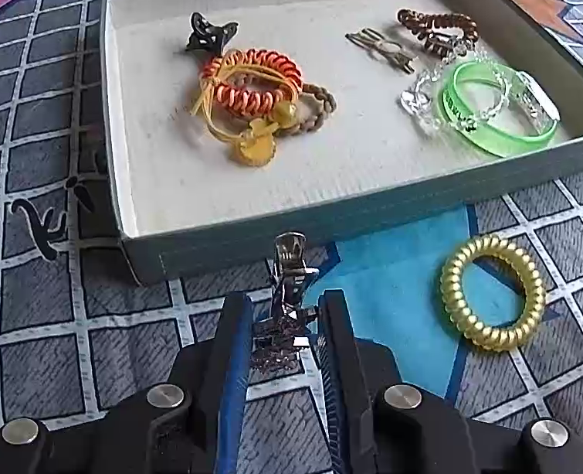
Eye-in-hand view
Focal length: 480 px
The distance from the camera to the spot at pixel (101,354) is 17.3 centimetres.
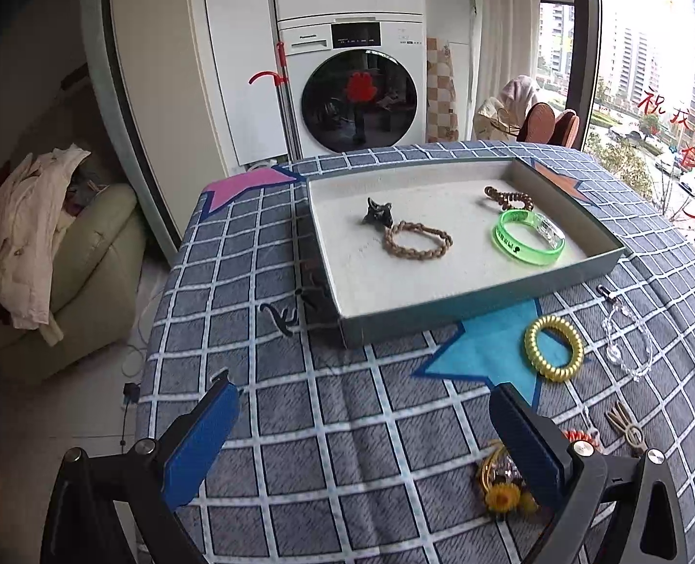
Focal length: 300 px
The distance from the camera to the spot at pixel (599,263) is 20.3 centimetres.
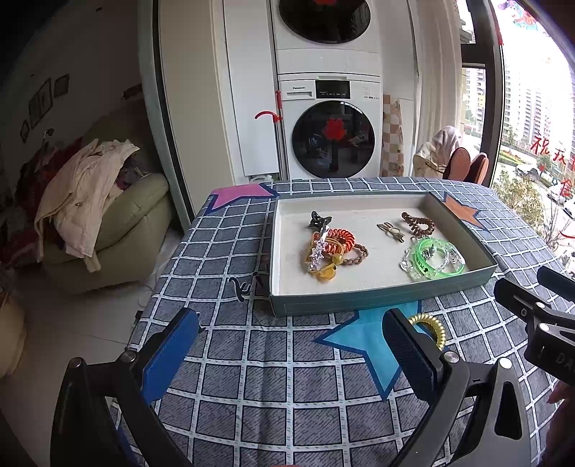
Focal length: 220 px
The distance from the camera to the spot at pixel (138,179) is 88.8 centimetres.
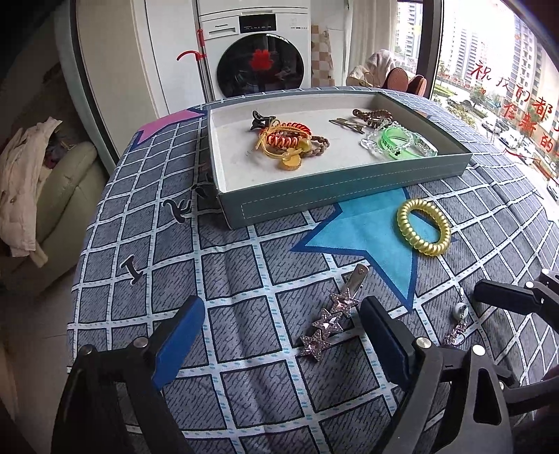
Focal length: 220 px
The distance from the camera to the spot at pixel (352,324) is 11.1 centimetres.
